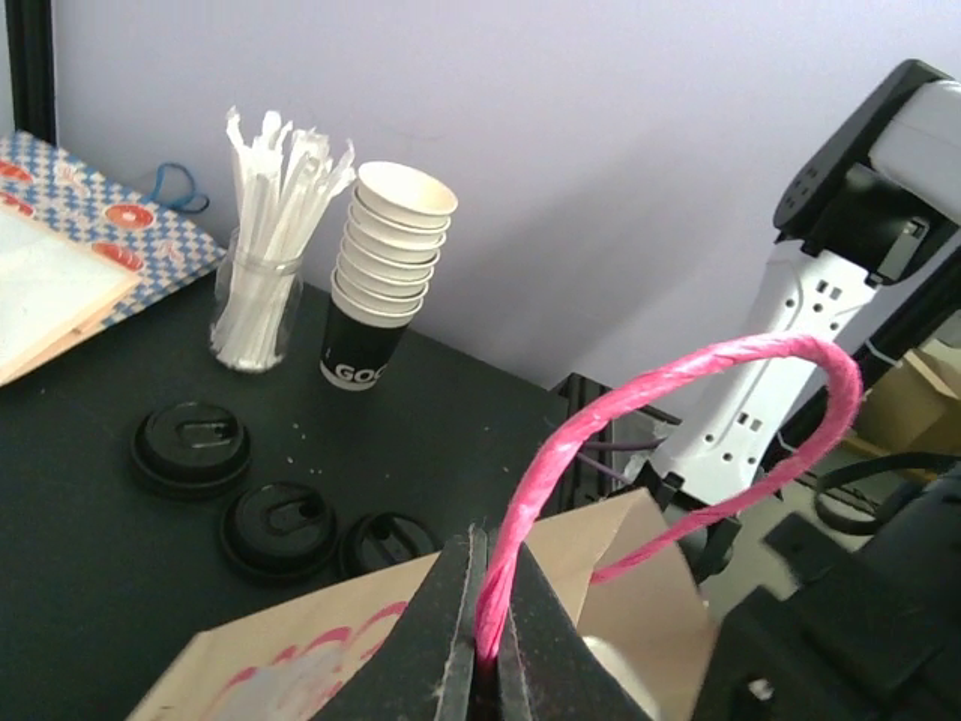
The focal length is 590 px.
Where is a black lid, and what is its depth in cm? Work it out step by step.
Position in the image: (278, 529)
Edges: (221, 531), (335, 531)
Size in pixels = 335 - 221 = 114 px
True size ≈ 8.1 cm
Distance from the camera = focal length · true size / size in pixels = 590 · 8.1 / 114 = 41.9 cm
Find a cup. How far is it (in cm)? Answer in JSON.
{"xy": [362, 337], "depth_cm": 55.1}
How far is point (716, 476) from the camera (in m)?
0.42
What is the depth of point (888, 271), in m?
0.39
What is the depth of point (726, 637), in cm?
17.3
